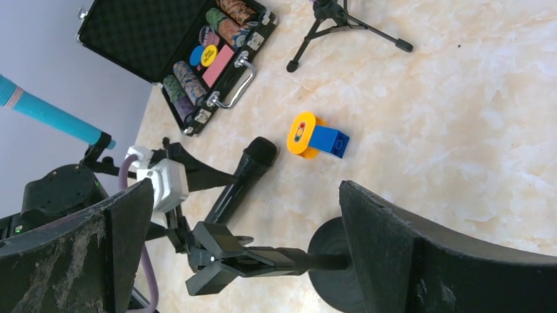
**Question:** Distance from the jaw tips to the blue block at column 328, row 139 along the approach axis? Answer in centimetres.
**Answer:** 18.4 centimetres from the fingertips.

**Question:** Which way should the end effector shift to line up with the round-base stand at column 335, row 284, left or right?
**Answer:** Right.

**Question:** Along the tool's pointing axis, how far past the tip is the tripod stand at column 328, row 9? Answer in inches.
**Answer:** Looks like 13.0 inches.

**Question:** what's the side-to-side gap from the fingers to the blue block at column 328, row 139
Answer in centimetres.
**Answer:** Something like 10.2 centimetres to the right.

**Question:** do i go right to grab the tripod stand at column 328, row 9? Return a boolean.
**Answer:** true

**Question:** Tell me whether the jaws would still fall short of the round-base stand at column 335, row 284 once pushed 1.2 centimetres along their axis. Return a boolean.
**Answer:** true

